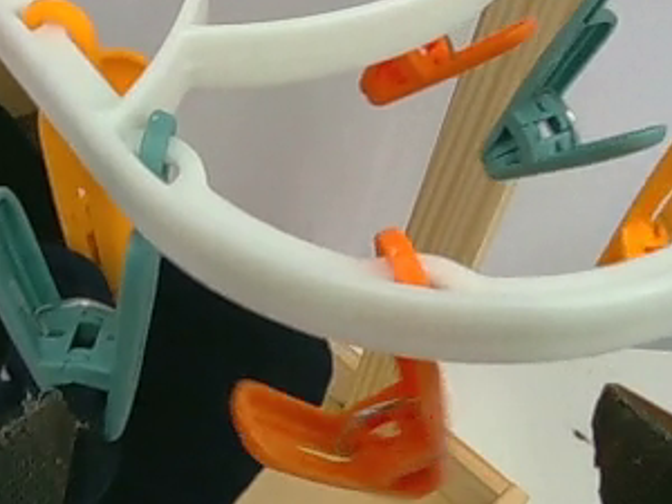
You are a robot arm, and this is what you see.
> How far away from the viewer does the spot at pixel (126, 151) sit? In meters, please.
about 0.123 metres
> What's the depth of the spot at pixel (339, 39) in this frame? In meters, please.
about 0.147 metres
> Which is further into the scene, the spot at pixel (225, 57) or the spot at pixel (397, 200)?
the spot at pixel (397, 200)
